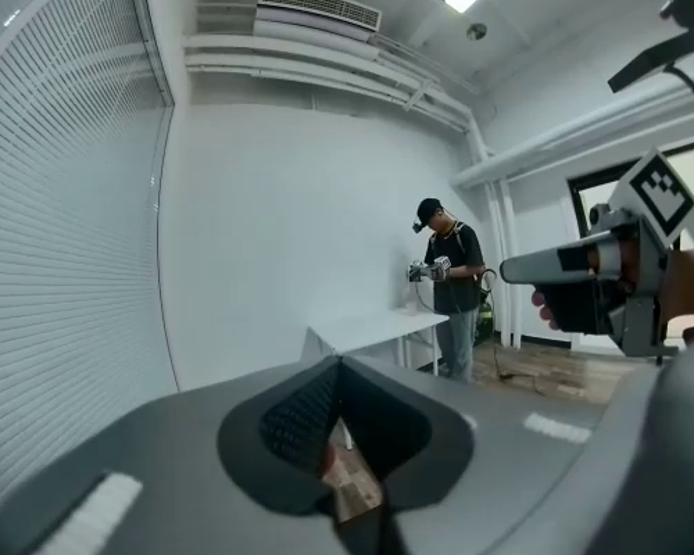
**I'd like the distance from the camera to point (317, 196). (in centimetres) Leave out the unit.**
136.1

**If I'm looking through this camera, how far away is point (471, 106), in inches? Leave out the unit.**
68.6

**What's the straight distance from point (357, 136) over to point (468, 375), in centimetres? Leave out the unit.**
201.6

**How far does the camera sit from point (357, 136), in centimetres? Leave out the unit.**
146.7

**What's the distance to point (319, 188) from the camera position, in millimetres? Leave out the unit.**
1365

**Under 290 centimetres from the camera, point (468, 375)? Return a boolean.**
True

